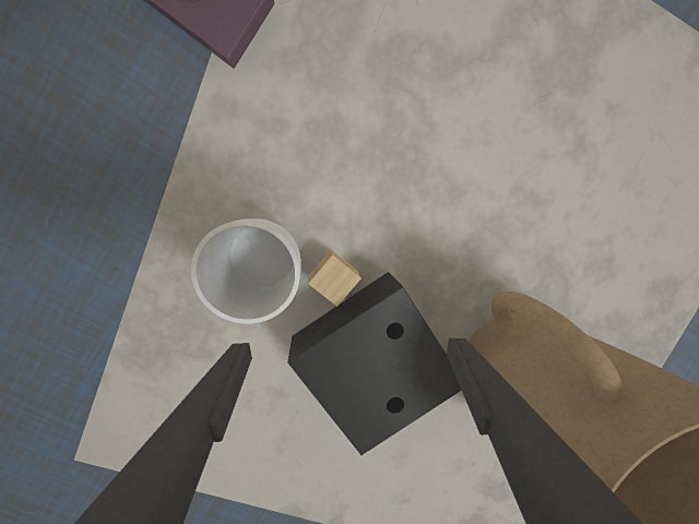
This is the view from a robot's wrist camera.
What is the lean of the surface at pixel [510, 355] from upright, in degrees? 4°.
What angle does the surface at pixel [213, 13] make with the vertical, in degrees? 90°.
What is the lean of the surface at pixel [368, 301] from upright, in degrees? 1°.
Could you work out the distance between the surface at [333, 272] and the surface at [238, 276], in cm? 6.3 cm.
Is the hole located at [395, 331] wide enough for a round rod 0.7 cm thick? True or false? True.
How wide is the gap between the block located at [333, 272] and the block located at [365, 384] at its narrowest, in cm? 0.7 cm.
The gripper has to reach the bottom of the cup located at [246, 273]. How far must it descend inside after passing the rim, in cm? 5.0 cm.
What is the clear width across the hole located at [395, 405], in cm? 1.1 cm.
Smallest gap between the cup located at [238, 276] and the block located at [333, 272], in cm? 0.7 cm.
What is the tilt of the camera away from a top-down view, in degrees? 13°.
